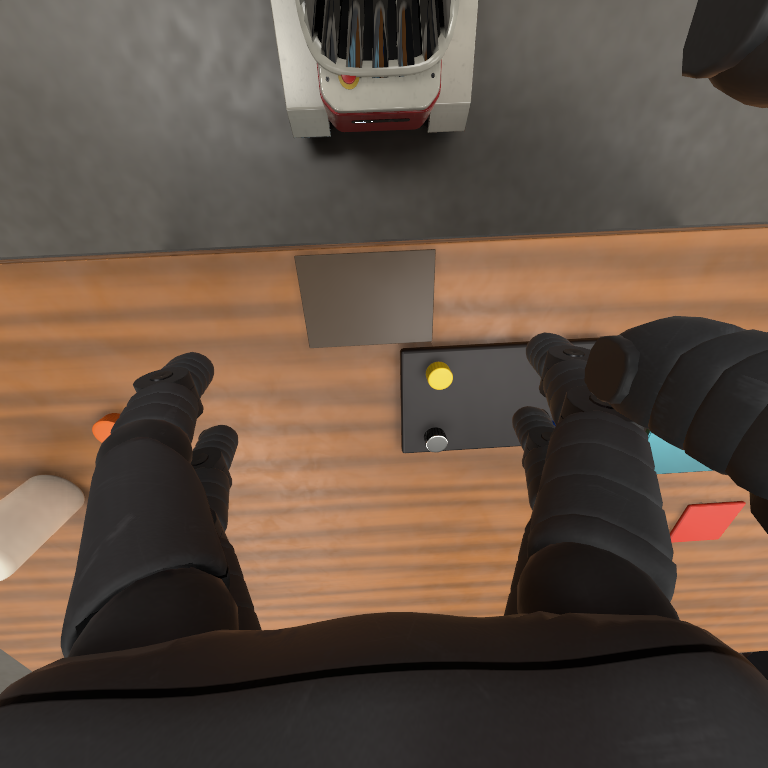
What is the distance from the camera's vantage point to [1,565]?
0.307 m

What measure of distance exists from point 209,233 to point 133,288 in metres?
0.907

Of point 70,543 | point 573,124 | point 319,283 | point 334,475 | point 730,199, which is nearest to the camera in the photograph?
point 319,283

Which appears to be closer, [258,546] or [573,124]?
[258,546]

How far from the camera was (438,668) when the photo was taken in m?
0.027

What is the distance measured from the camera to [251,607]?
3.03 inches

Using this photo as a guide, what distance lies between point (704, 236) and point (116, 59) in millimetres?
1364

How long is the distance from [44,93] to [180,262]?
1.169 meters

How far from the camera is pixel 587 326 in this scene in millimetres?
318

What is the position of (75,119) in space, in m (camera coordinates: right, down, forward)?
(-0.886, -0.760, 0.854)

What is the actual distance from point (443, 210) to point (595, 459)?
1.132 m

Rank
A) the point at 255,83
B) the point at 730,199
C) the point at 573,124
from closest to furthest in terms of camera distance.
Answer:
the point at 255,83
the point at 573,124
the point at 730,199

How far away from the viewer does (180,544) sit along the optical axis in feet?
0.149

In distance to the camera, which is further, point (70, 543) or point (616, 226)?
point (616, 226)

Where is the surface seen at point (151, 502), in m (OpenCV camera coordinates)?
(-0.040, 0.021, 0.051)

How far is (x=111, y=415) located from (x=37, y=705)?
1.373 feet

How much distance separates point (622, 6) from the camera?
31.43 inches

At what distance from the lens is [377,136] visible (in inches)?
35.55

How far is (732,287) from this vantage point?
12.03 inches

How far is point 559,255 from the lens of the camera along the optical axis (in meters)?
0.283

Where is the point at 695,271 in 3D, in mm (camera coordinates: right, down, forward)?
(310, -112, 296)

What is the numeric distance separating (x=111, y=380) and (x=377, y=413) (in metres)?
0.293

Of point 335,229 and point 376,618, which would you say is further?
point 335,229
